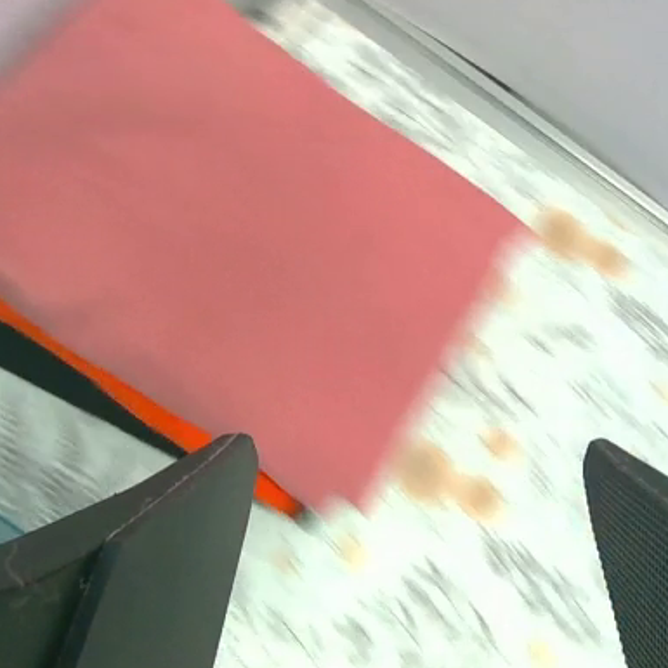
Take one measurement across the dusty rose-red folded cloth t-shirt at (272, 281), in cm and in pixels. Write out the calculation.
Actual size ~ 28.0 cm
Edges: (1, 76), (424, 395)
Apparent size = sqrt((424 - 1)**2 + (395 - 76)**2) = 530 px
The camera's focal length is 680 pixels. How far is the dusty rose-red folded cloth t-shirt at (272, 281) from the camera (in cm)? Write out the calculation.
Depth = focal length * actual size / apparent size = 680 * 28.0 / 530 = 35.9 cm
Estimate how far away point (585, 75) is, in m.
0.470
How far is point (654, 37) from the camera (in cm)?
41.6
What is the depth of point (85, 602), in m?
0.078
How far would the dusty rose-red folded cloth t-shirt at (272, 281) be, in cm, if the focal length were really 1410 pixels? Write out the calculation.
Depth = focal length * actual size / apparent size = 1410 * 28.0 / 530 = 74.5 cm
